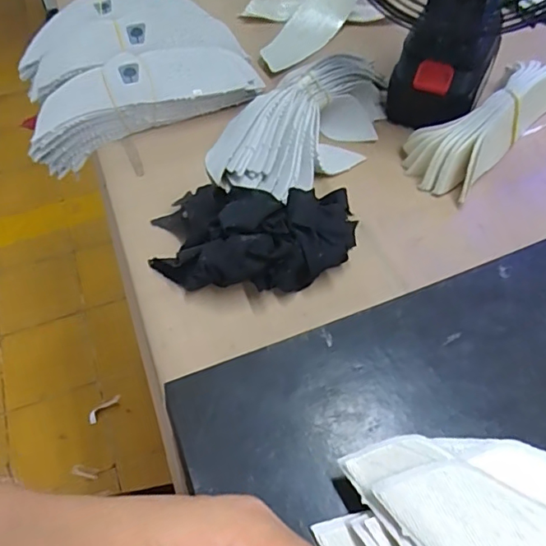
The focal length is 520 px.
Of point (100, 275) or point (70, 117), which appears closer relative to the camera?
point (70, 117)

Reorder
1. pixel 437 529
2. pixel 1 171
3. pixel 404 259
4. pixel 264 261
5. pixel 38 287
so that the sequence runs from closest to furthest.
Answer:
pixel 437 529 < pixel 264 261 < pixel 404 259 < pixel 38 287 < pixel 1 171

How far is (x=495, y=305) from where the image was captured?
0.340 metres

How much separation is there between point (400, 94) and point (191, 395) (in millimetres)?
325

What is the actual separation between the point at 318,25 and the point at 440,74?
20.1 centimetres

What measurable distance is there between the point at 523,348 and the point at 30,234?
4.440ft

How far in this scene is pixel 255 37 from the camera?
59.7 cm

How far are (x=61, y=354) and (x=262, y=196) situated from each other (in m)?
0.980

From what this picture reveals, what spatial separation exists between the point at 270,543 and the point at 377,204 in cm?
31.9

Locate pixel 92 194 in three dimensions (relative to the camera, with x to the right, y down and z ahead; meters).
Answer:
(-0.511, -0.222, 1.482)

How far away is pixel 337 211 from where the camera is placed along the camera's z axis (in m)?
0.384

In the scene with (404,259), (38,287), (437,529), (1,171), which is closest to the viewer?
(437,529)

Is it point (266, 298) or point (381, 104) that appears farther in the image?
point (381, 104)

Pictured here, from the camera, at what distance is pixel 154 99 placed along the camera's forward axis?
454mm

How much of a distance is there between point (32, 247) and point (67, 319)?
0.896 feet

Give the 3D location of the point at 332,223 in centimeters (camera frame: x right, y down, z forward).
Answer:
(4.3, -3.6, 37.7)

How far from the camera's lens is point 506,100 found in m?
0.423

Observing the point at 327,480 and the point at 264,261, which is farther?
the point at 264,261

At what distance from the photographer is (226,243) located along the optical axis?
351 mm

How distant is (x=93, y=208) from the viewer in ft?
4.735

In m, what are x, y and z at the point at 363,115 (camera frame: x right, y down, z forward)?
(0.083, -0.143, 0.477)

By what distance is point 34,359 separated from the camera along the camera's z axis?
1190 mm

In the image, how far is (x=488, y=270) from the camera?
1.168 ft
